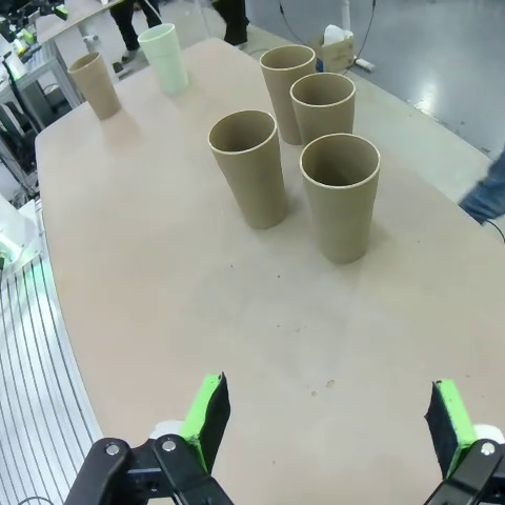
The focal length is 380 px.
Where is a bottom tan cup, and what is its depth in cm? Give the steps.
Pixel: (340, 162)
Endpoints: (308, 198), (375, 198)
Span in the image = 375 − 308 = 67 px
Actual span ≈ 7.3 cm
Depth = focal length × actual span ÷ span in the image = 380 × 7.3 ÷ 67 = 41.4 cm
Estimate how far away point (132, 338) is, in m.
0.484
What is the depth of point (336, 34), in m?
2.164
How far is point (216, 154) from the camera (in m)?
0.430
